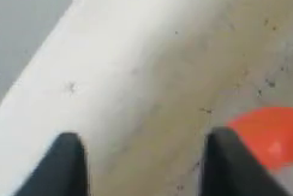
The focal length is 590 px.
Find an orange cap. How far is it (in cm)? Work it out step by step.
Pixel: (273, 136)
Opposite edges: (260, 107), (282, 166)
Apparent span = sqrt((282 - 260)**2 + (166 - 107)**2) = 63 px
True span ~ 3.3 cm
Depth = focal length * true span / apparent span = 590 * 3.3 / 63 = 30.9 cm
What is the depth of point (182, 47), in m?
0.29
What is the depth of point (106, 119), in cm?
28.5
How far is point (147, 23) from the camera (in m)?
0.27
